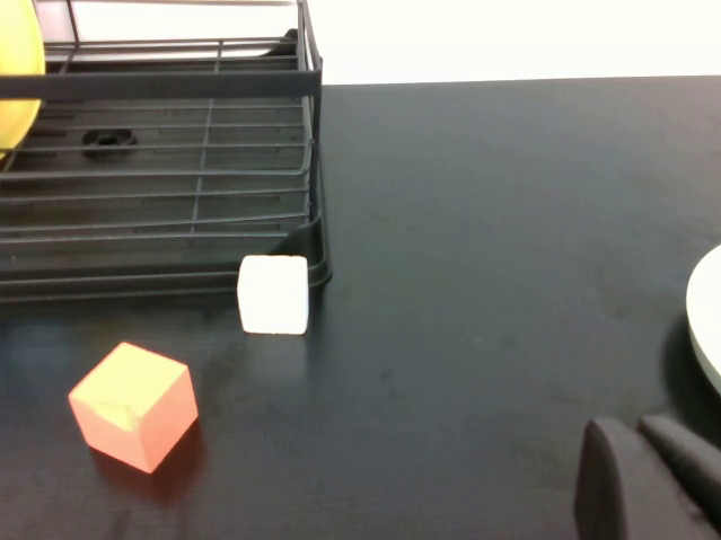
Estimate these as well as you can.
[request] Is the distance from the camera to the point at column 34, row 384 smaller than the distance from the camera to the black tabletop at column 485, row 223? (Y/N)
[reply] Y
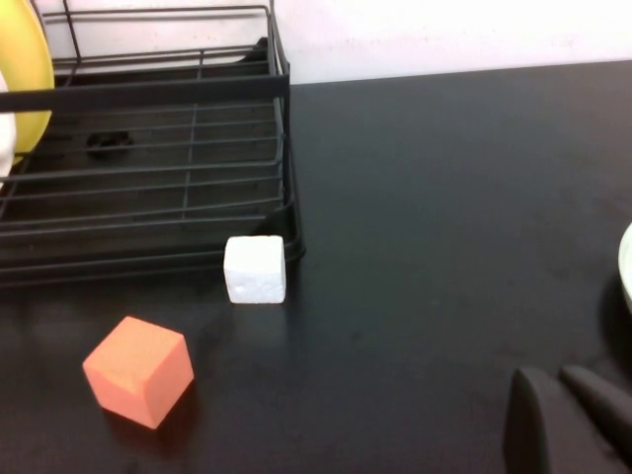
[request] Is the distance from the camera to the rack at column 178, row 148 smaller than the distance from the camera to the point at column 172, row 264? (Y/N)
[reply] N
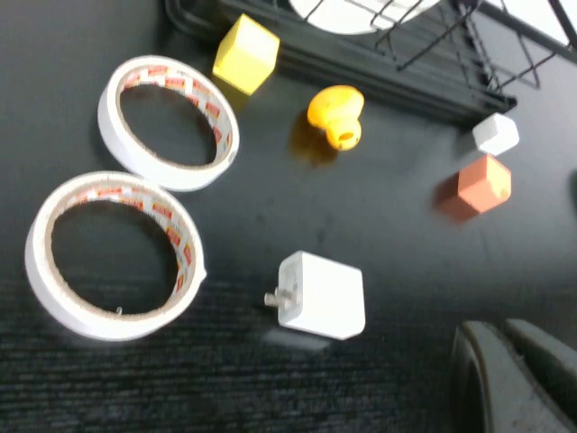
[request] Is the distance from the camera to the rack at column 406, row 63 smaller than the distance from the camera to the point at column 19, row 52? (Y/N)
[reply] N
